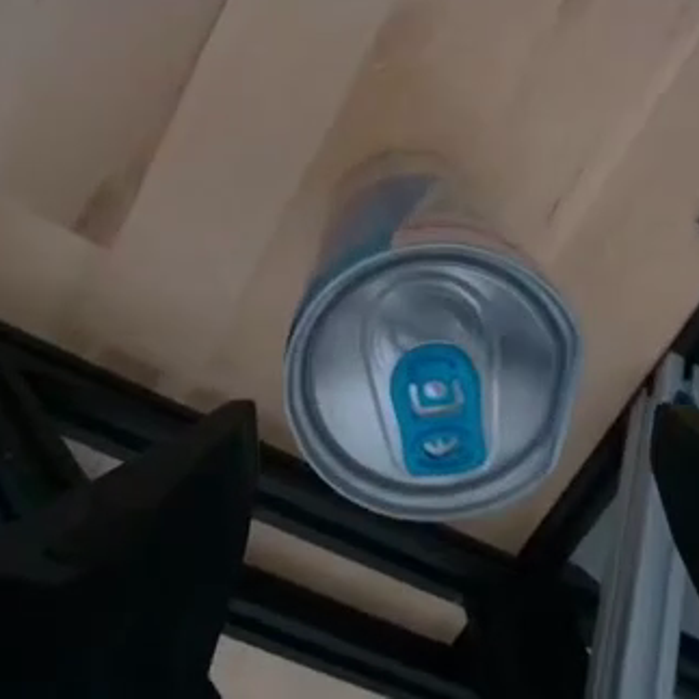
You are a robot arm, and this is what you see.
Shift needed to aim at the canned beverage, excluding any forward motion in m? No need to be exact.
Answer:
0.01 m left and 0.01 m up.
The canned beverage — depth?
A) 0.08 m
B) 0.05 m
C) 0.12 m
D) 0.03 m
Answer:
C
